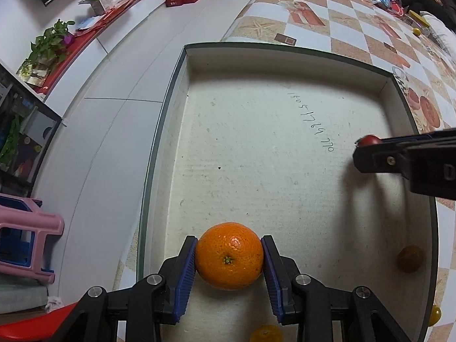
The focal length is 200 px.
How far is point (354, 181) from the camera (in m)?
0.137
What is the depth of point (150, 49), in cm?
104.8
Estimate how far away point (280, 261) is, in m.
0.093
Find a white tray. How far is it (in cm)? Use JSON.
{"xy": [239, 152], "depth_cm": 14.8}
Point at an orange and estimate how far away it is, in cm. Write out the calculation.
Position in the image: (228, 252)
Edges: (195, 256), (263, 256)
Size in pixels = 263 - 195 = 68 px
Actual size ~ 3.6 cm
Distance from the camera = focal length * actual size / size in pixels = 200 * 3.6 / 68 = 10.6 cm
